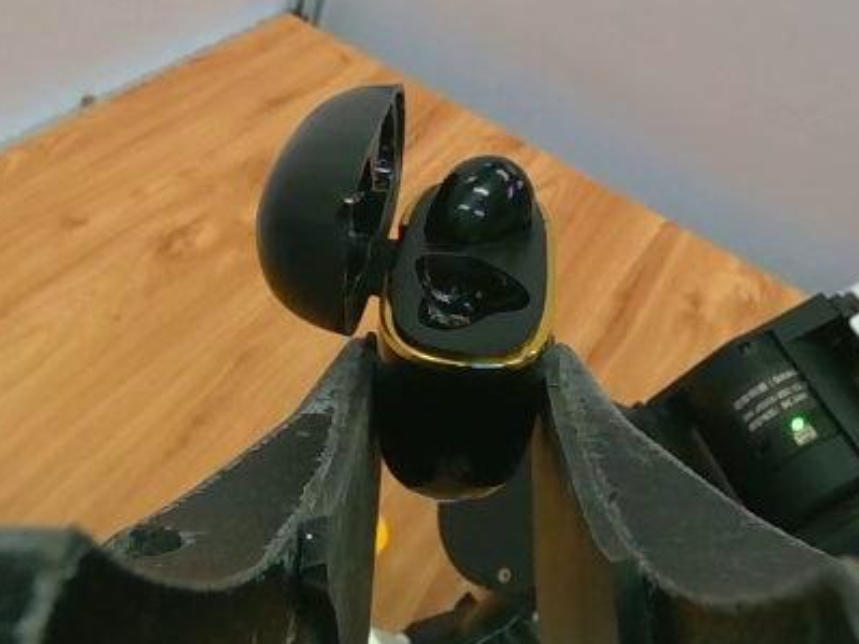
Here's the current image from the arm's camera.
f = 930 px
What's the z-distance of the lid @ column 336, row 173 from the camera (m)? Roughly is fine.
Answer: 0.11 m
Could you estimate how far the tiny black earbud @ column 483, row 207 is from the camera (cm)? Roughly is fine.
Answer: 12 cm
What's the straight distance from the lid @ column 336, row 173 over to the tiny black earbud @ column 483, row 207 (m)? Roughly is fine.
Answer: 0.02 m
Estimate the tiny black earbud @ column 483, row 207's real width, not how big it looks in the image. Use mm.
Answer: 13 mm
